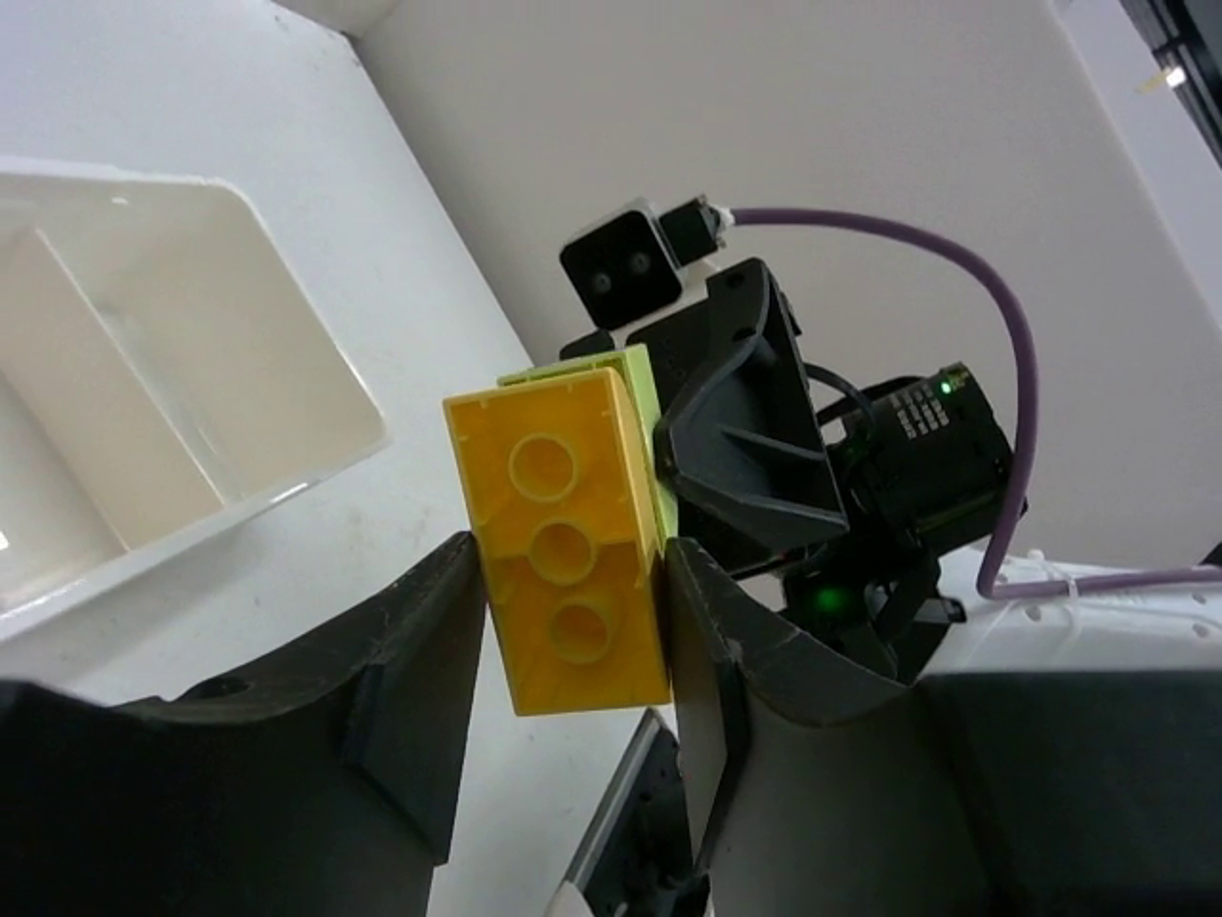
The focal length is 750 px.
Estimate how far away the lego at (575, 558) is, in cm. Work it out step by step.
True size ~ 6.1 cm
Endpoints: (533, 378), (610, 707)
Apparent size = sqrt((610 - 533)**2 + (707 - 378)**2) = 338 px
Distance from the camera = focal length * true size / apparent size = 750 * 6.1 / 338 = 13.5 cm
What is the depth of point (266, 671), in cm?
8.0
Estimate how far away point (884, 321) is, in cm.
69.0
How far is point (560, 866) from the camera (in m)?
0.45
